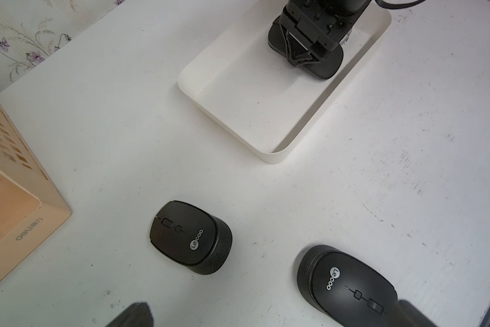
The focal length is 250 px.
What lateral correction lines the TCP up with the black mouse located at <340, 285>? Right: 66 millimeters.
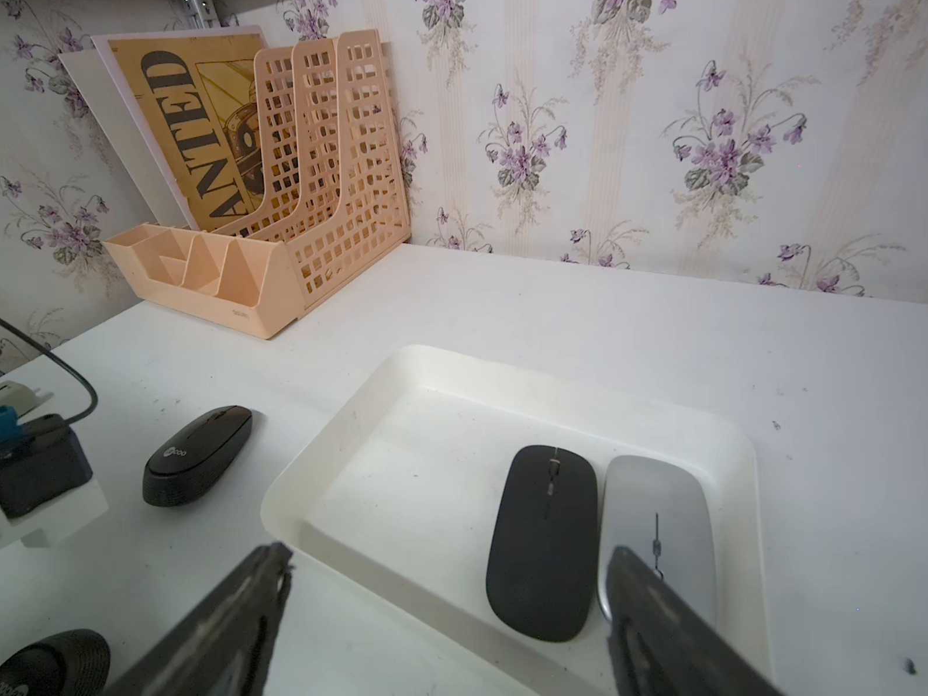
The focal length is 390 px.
What lateral correction lines the TCP up with the black mouse located at <541, 577>? Right: 59 millimeters.
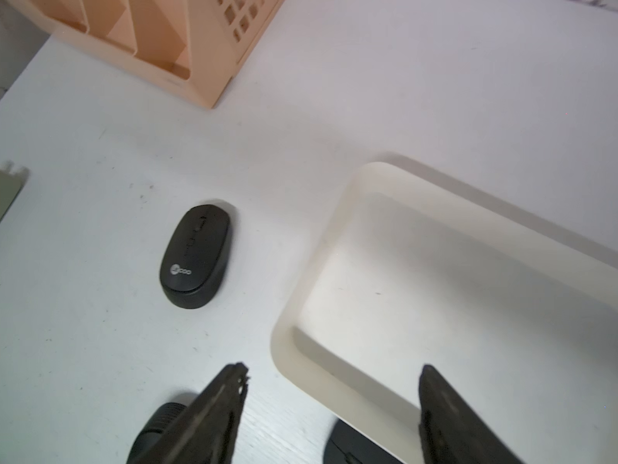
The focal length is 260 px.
What lateral correction lines the TCP up with the small black plastic computer mouse located at <197, 253>? Left: 122 millimeters.
